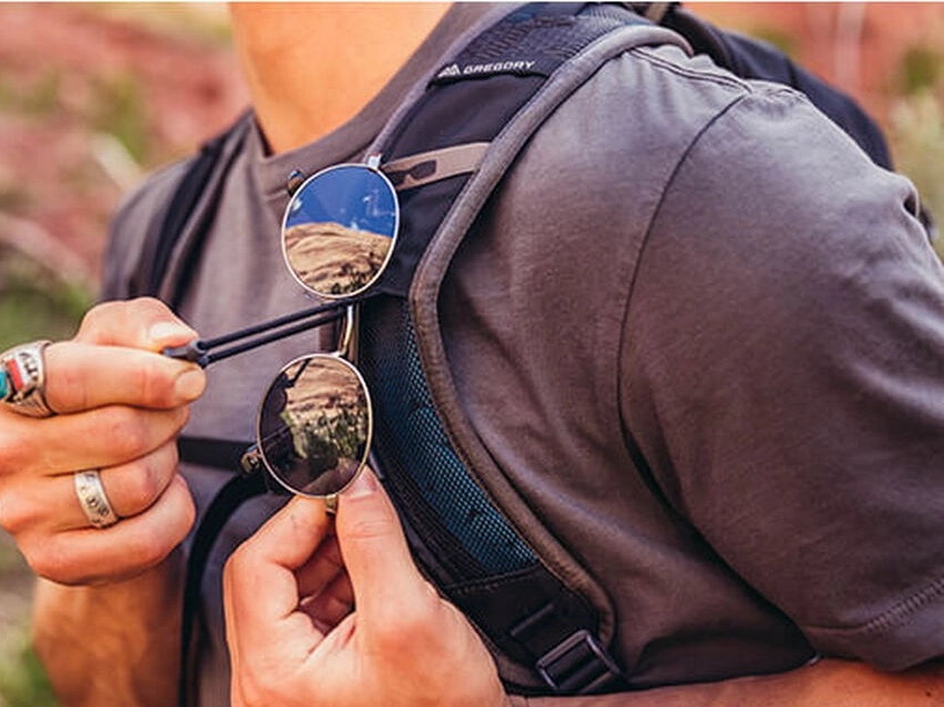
The distance from the camera to the silver ring at pixel (21, 379) is 64.9 centimetres.
From the lens, the sunglasses is about 66.3 centimetres away.
The black shoulder strap at pixel (509, 561) appears at a camera distance of 66.8 centimetres.
Going straight from the sunglasses at pixel (320, 384) to the black buckle at pixel (566, 652) covers 13.2 centimetres.
